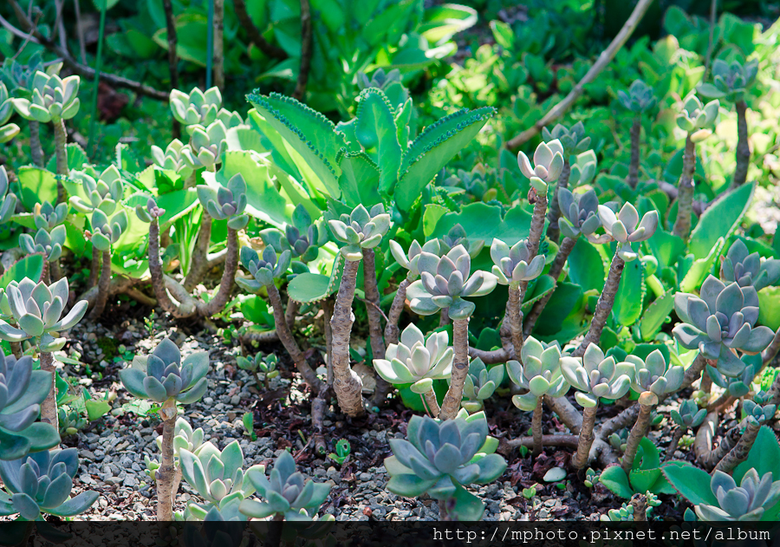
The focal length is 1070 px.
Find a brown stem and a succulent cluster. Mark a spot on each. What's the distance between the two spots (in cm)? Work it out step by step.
Brown stem: pixel (341, 345), depth ≈ 102.6 cm
Succulent cluster: pixel (721, 323), depth ≈ 93.6 cm
Offset across the image ≈ 33.8 cm
Depth offset = 102.6 − 93.6 = 9.0 cm
Straight-line distance = √(offset across the image² + depth offset²) = √(33.8² + 9.0²) = 35.0 cm
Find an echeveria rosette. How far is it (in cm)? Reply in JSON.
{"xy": [445, 461], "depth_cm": 84.8}
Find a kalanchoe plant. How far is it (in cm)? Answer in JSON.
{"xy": [168, 392], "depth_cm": 88.6}
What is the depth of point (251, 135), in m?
1.298
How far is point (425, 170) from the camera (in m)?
1.172
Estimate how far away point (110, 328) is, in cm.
125.4
